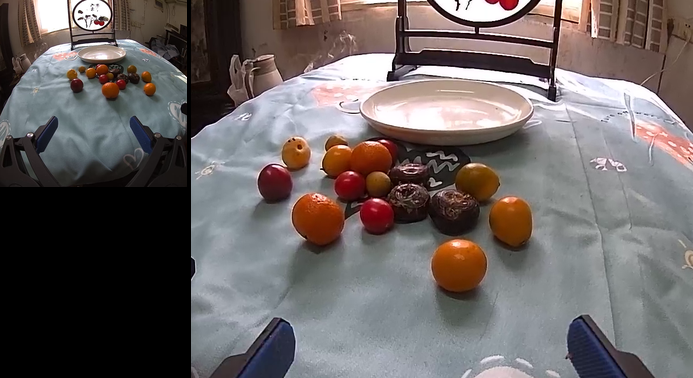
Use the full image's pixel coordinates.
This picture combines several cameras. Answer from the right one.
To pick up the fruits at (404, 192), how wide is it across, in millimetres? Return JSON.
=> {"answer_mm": 36}
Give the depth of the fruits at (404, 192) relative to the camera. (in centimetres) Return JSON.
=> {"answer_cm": 30.6}
